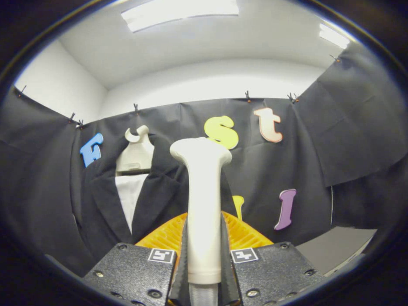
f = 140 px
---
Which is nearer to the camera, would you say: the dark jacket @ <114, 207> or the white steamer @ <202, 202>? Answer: the white steamer
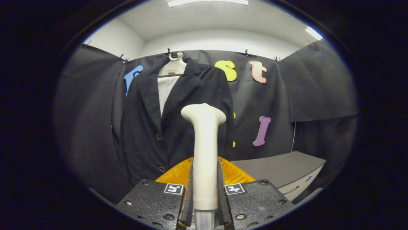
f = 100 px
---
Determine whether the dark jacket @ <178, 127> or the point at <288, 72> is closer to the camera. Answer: the dark jacket @ <178, 127>
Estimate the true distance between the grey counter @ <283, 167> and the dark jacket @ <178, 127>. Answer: 51.2 cm
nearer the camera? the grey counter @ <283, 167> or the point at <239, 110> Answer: the grey counter @ <283, 167>
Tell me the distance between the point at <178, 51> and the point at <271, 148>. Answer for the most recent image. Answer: 149.3 cm
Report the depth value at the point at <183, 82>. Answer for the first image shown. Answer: 143.0 cm
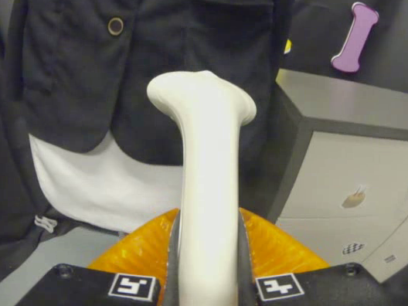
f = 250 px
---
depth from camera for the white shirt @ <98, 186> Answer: 37.7 cm
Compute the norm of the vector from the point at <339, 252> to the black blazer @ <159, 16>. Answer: 52.7 cm
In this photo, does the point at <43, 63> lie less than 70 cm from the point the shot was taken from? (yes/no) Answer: yes
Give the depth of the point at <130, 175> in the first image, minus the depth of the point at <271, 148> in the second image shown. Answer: -53.1 cm
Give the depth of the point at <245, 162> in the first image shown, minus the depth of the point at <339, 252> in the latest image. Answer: 41.5 cm
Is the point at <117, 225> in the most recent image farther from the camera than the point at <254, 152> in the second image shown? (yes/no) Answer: no
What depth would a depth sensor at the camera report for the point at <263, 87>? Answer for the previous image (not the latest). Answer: 82.2 cm
